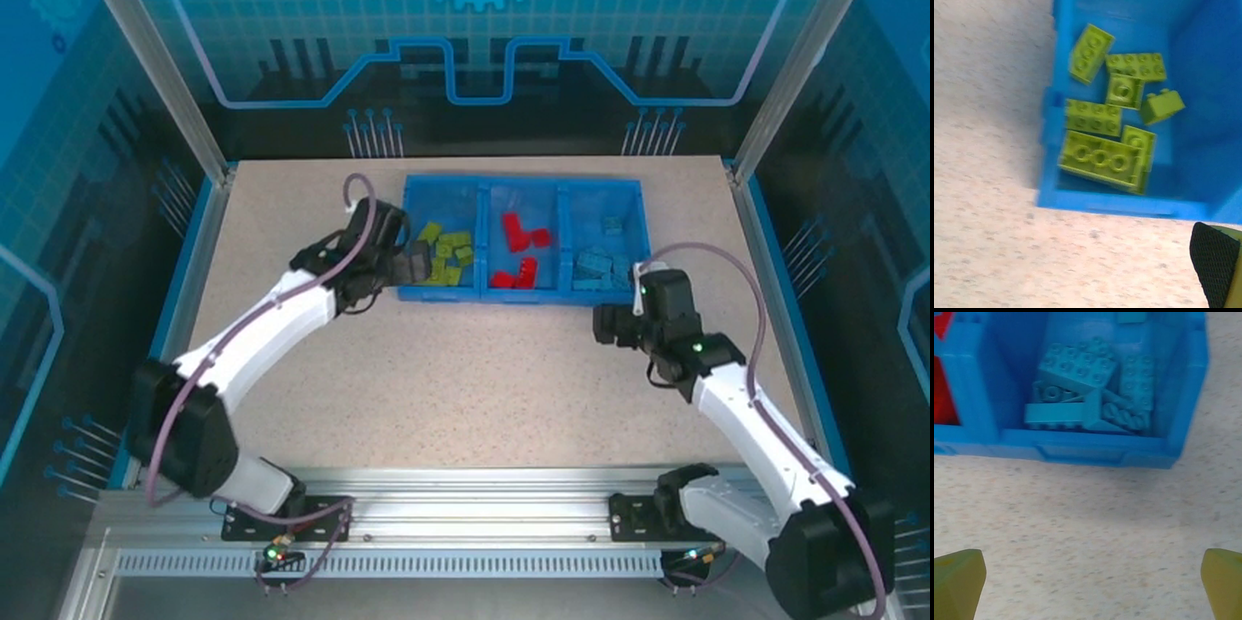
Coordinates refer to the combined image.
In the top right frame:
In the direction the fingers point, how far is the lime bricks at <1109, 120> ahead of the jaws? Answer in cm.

Looks like 18.7 centimetres.

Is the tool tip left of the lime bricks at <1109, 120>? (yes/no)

Yes.

